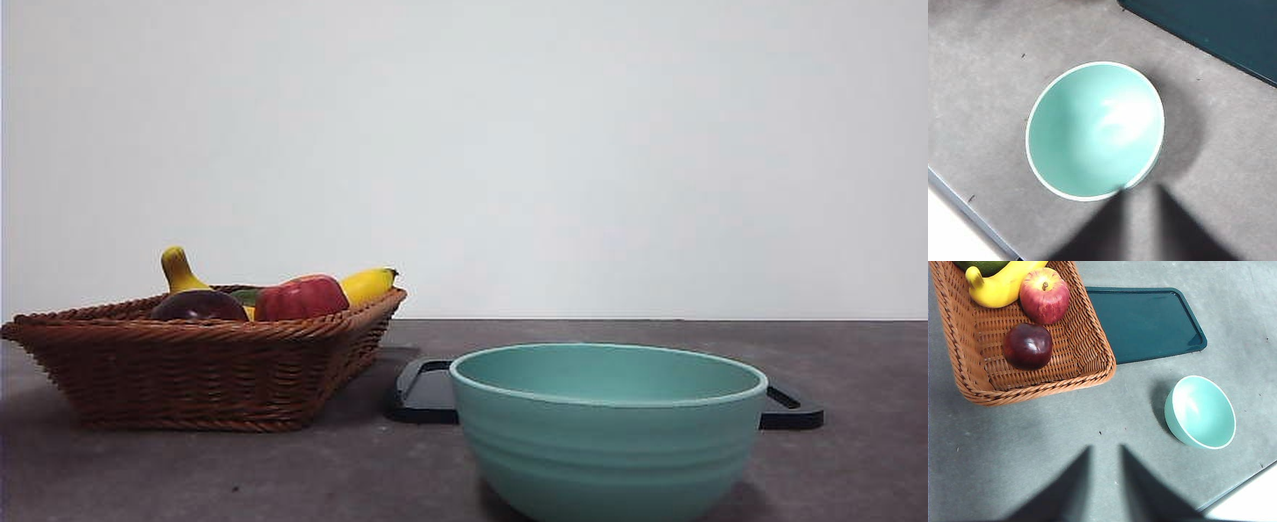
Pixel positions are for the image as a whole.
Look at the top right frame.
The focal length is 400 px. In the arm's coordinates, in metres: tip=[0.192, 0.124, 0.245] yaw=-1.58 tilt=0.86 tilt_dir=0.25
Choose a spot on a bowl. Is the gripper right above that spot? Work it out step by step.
Bowl: pixel (1095, 130)
Spot straight below the gripper: (1218, 257)
Offset right in the image ~ -0.106 m
Offset up in the image ~ 0.113 m
Image right, in the arm's axes = (cos(yaw), sin(yaw)) = (cos(-1.58), sin(-1.58)) = (-0.009, -1.000)
Image up, in the arm's axes = (-sin(yaw), cos(yaw)) = (1.000, -0.009)
Move = offset right * image right + offset up * image up = -0.106 * (-0.009, -1.000) + 0.113 * (1.000, -0.009) = (0.114, 0.105) m
Goal = tip + move = (0.192, 0.124) + (0.114, 0.105) = (0.306, 0.229) m
Distance to move = sqrt(0.114**2 + 0.105**2) = 0.155 m
Lined up (within 0.02 m)? 0.155 >= 0.02, so no
